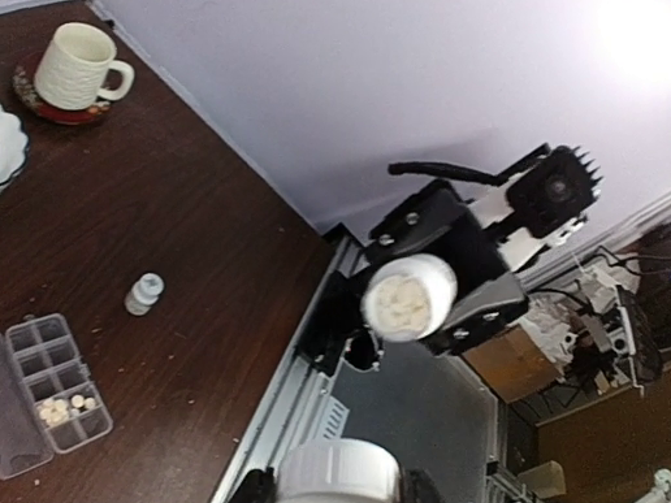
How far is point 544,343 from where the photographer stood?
33.24 inches

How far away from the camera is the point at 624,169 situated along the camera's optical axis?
0.63 metres

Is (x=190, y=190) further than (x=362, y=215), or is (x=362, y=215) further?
(x=362, y=215)

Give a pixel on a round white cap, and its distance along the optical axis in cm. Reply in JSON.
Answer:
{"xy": [336, 486], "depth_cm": 7.7}

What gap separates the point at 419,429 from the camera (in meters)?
0.70

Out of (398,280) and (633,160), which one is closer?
(398,280)

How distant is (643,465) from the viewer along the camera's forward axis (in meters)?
1.96

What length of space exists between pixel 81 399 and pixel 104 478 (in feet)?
0.26

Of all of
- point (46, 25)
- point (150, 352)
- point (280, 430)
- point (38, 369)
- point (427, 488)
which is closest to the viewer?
point (427, 488)

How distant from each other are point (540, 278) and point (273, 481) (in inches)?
30.80

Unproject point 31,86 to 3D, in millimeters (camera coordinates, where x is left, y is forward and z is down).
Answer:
(416, 475, -231)

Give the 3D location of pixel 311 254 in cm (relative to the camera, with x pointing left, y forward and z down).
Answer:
(4.1, 74.3, 0.4)

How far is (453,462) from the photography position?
0.71m

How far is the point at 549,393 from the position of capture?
3263mm

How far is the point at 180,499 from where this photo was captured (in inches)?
14.73

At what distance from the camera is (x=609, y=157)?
0.63 meters

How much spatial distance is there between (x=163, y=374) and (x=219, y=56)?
56.1 cm

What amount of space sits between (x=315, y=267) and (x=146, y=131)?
0.35 meters
